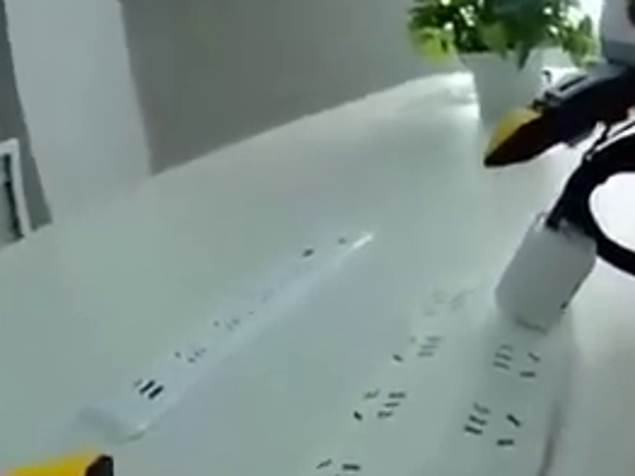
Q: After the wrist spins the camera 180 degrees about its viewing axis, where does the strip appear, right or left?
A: left
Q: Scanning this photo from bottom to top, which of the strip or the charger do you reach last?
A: the charger
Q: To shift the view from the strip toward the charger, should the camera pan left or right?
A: right
